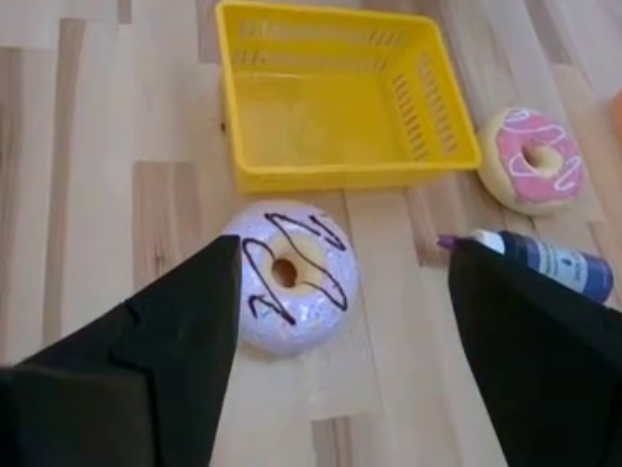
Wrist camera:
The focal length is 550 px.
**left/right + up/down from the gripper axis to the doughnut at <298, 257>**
Left 1 cm, down 10 cm.

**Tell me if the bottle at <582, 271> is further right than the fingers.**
Yes.

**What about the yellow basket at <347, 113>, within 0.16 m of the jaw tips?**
No.

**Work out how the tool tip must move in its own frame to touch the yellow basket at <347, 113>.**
Right 3 cm, down 5 cm, forward 28 cm.

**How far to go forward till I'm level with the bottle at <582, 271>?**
21 cm.

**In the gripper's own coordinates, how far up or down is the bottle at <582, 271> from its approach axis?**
Down 13 cm.

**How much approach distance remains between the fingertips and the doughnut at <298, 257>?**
17 cm.

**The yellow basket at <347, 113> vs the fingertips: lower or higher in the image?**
Higher.

